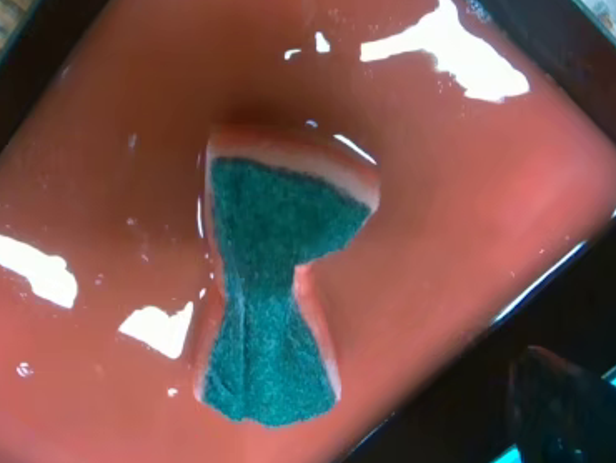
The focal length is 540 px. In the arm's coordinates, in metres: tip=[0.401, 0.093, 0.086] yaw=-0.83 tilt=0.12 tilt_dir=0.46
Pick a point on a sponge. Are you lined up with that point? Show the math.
Sponge: pixel (273, 277)
Going straight down, the gripper lands at: (240, 227)
Offset right in the picture: about 0.010 m
Offset up in the picture: about -0.017 m
Picture right, in the arm's axes = (cos(yaw), sin(yaw)) = (cos(-0.83), sin(-0.83)) = (0.675, -0.738)
Picture up, in the arm's axes = (-sin(yaw), cos(yaw)) = (0.738, 0.675)
Move = offset right * picture right + offset up * picture up = 0.010 * (0.675, -0.738) + (-0.017) * (0.738, 0.675) = (-0.006, -0.019) m
New position = tip + move = (0.401, 0.093) + (-0.006, -0.019) = (0.395, 0.074) m
Length of the move = sqrt((-0.006)^2 + (-0.019)^2) = 0.01992 m
Lined up (within 0.02 m)? 0.01992 < 0.02, so yes
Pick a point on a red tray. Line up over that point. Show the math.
Red tray: pixel (99, 129)
Going straight down, the gripper lands at: (240, 227)
Offset right in the picture: about -0.043 m
Offset up in the picture: about 0.021 m
Picture right, in the arm's axes = (cos(yaw), sin(yaw)) = (cos(-0.83), sin(-0.83)) = (0.675, -0.738)
Picture up, in the arm's axes = (-sin(yaw), cos(yaw)) = (0.738, 0.675)
Move = offset right * picture right + offset up * picture up = -0.043 * (0.675, -0.738) + 0.021 * (0.738, 0.675) = (-0.014, 0.046) m
New position = tip + move = (0.401, 0.093) + (-0.014, 0.046) = (0.387, 0.139) m
Length of the move = sqrt((-0.014)^2 + 0.046^2) = 0.048 m
Lined up before moving (within 0.02 m)? 0.048 >= 0.02, so no
